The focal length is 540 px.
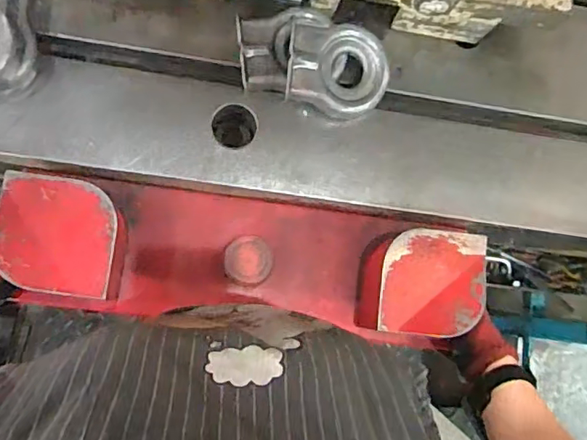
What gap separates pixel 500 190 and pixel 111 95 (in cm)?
48.2

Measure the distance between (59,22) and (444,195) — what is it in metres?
0.487

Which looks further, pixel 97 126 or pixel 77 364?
pixel 97 126

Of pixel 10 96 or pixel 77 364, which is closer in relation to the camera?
pixel 77 364

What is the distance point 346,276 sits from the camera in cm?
67.4

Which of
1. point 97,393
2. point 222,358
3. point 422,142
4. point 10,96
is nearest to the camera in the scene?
point 97,393

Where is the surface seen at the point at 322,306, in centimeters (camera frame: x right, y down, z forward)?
(3.5, 10.6, 65.4)

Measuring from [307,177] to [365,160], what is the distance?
0.072 metres

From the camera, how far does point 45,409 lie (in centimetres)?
25.7

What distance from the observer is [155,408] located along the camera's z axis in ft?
0.890

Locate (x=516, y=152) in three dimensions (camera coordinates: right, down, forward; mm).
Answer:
(275, -84, 679)

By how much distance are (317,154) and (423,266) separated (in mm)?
178

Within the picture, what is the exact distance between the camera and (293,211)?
0.666 m

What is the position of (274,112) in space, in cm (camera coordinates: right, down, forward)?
(-2.2, -12.5, 63.2)

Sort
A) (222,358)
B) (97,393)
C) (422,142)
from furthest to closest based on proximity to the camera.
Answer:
(422,142) → (222,358) → (97,393)

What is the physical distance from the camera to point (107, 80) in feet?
2.027

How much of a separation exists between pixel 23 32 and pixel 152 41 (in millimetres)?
133

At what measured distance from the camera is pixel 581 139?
2.234 ft

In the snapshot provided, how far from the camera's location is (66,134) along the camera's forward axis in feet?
1.943

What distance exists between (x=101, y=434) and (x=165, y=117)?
43.4 cm

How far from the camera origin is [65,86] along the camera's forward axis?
60.9cm

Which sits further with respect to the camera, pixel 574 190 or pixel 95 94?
pixel 574 190

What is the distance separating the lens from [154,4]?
2.056ft
